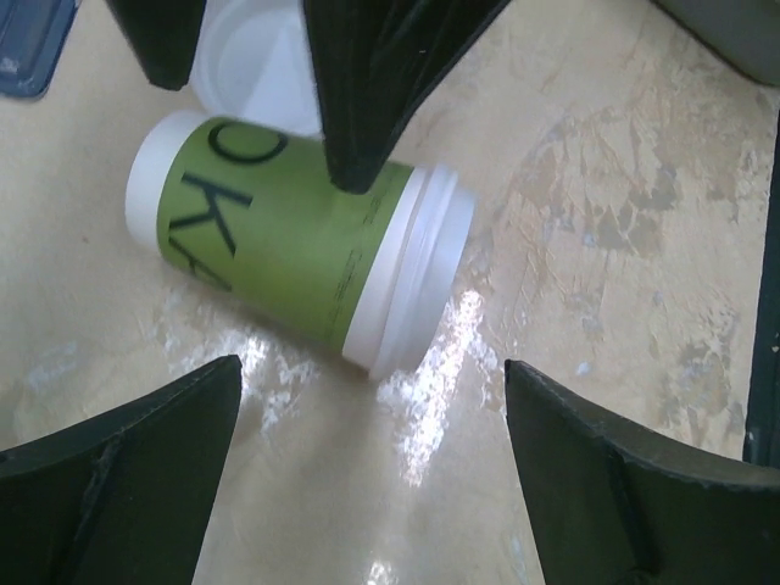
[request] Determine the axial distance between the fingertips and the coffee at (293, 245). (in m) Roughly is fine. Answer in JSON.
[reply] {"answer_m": 0.04}
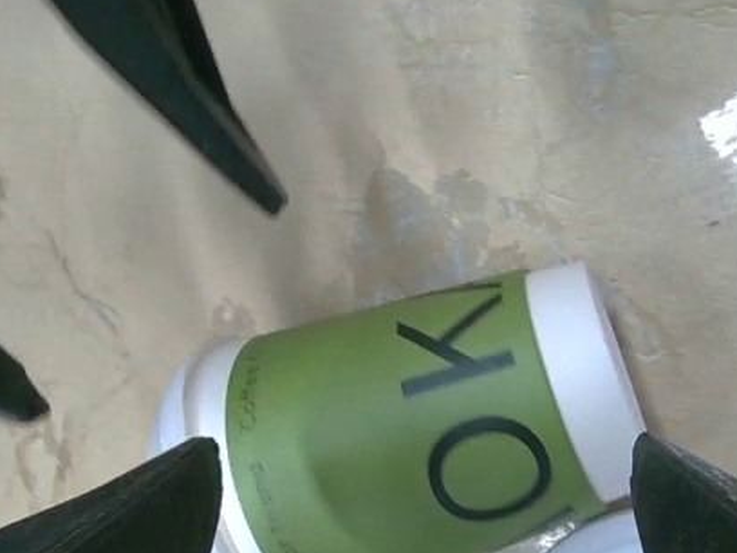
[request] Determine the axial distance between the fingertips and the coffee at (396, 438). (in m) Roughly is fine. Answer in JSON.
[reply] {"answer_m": 0.01}
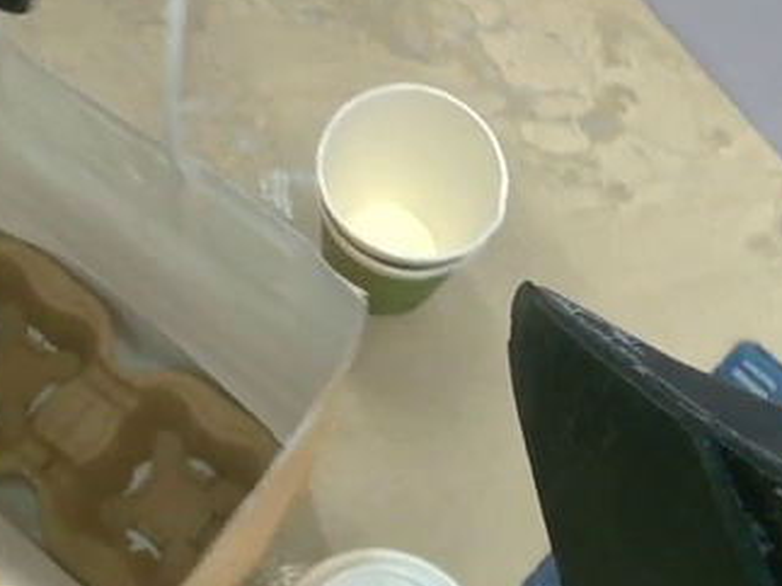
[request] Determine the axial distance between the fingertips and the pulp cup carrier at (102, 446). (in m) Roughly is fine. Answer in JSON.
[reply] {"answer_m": 0.12}
